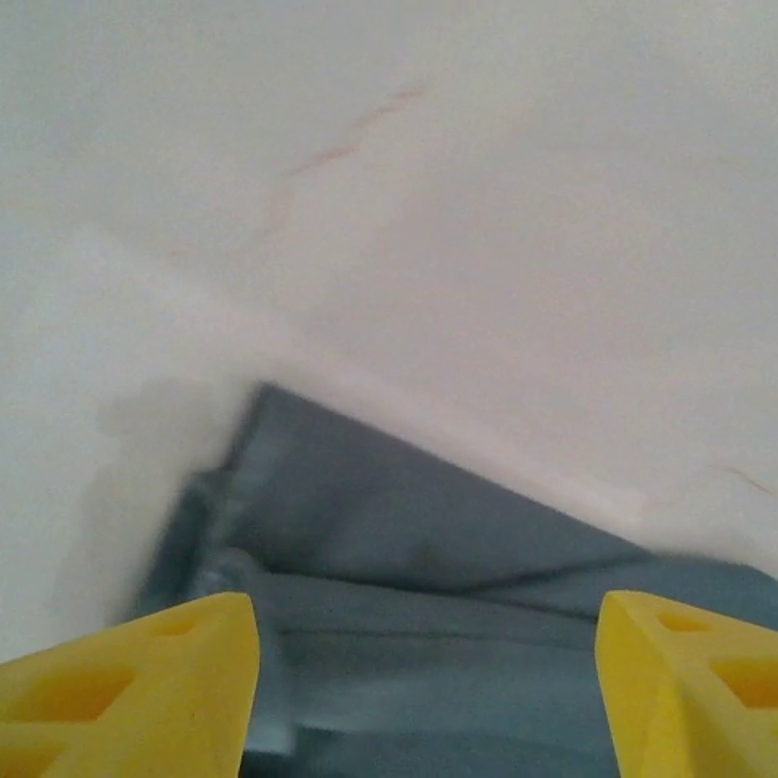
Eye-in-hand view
With 2 in more along my pointing direction, would I still be short of the grey cloth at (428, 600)? Yes
